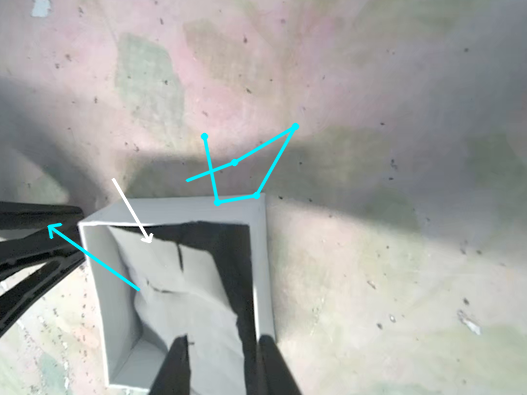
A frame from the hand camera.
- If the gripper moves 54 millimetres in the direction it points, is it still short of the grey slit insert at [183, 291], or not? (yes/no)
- No.
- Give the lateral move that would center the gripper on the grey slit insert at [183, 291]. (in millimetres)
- 13 millimetres to the left.
